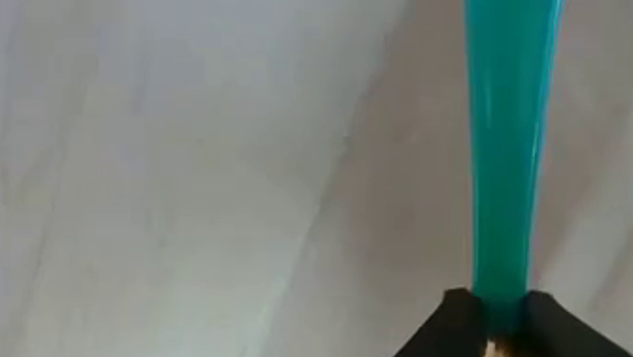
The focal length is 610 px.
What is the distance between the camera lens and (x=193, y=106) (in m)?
0.118

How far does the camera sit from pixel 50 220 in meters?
0.128

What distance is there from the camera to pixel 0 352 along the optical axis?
13.6 centimetres

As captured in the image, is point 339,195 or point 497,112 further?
point 339,195

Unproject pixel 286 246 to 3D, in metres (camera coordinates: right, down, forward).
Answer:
(-0.005, 0.013, 0.122)

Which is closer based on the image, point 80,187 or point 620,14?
point 620,14

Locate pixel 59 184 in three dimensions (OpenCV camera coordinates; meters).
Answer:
(-0.048, 0.001, 0.125)

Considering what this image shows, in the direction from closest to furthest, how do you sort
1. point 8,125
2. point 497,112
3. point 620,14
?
1. point 497,112
2. point 620,14
3. point 8,125

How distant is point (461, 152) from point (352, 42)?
1.11 inches

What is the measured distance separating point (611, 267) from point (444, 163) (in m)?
0.040

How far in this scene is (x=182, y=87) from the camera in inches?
4.64

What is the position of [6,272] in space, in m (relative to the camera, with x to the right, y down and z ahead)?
(-0.060, 0.019, 0.131)

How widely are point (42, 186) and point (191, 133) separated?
3.1 centimetres

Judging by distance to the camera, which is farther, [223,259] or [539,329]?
[223,259]

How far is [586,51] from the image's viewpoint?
10.6cm

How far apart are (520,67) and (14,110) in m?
0.093

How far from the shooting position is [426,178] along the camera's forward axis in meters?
0.115

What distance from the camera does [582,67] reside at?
0.350 ft

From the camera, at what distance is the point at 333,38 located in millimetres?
112

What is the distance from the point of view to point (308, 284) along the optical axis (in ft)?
0.405

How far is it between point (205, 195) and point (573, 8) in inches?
3.01

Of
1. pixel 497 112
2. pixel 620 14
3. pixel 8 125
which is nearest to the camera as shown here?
pixel 497 112

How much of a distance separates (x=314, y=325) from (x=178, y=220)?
0.034 meters
